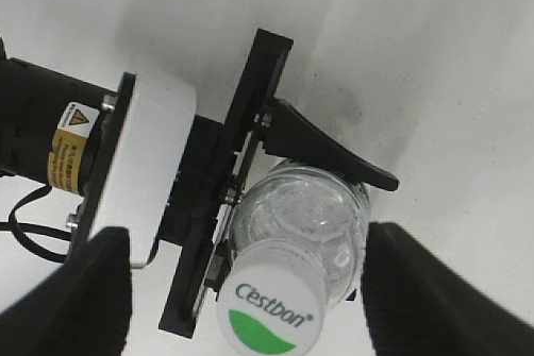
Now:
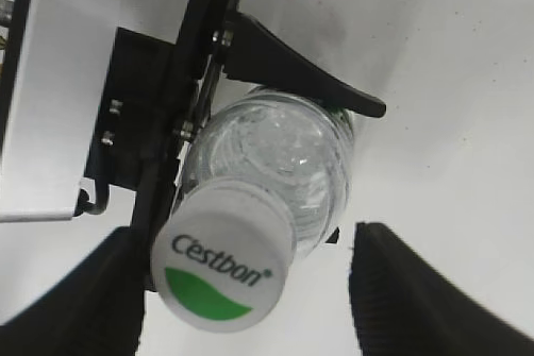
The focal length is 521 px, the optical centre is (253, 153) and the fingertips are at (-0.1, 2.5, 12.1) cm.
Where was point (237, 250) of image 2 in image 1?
[285, 297]
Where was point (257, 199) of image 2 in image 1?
[300, 258]
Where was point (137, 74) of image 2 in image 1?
[193, 149]
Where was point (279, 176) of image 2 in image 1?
[303, 234]
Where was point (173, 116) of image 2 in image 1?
[220, 183]
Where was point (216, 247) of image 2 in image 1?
[270, 294]
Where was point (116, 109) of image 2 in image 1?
[176, 178]
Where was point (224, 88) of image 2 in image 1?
[258, 159]
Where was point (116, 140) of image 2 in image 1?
[173, 203]
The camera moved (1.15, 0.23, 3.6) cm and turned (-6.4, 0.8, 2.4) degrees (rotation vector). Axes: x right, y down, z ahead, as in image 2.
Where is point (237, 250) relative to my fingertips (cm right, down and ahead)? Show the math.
In image 1: (285, 297)
Lens distortion: small
Corrected for the turn = (285, 297) rotated by (6.4, -0.8, -2.4) degrees = (282, 235)
Shift in x = 282 - 237 = 45 px
Pixels from centre = 282 - 253 = 29 px
Depth = (focal length * move right - pixels from centre * move ahead) / shift = (521 * 1.15 - 29 * 3.6) / 45 = (599.15 - 104.4) / 45 = 494.75 / 45 = 11.0 cm
Right of the camera = (x - centre x) * depth / focal length = (237 - 253) * 11.0 / 521 = -0.3 cm
Down from the camera = (y - centre y) * depth / focal length = (250 - 153) * 11.0 / 521 = 2.0 cm
Offset = (right, down, depth) - fingertips = (-0.3, 2.0, 11.0) - (-0.1, 2.5, 12.1) = (-0.2, -0.5, -1.1) cm
Between the fingers? yes
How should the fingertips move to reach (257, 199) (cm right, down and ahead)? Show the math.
In image 1: (300, 258)
Lens distortion: small
Corrected for the turn = (300, 258) rotated by (6.4, -0.8, -2.4) degrees = (295, 197)
Shift in x = 295 - 257 = 38 px
Pixels from centre = 295 - 253 = 42 px
Depth = (focal length * move right - pixels from centre * move ahead) / shift = (521 * 1.15 - 42 * 3.6) / 38 = (599.15 - 151.2) / 38 = 447.95 / 38 = 11.8 cm
Right of the camera = (x - centre x) * depth / focal length = (257 - 253) * 11.8 / 521 = 0.1 cm
Down from the camera = (y - centre y) * depth / focal length = (199 - 153) * 11.8 / 521 = 1.0 cm
Offset = (right, down, depth) - fingertips = (0.1, 1.0, 11.8) - (-0.1, 2.5, 12.1) = (0.2, -1.5, -0.3) cm
Between the fingers? maybe
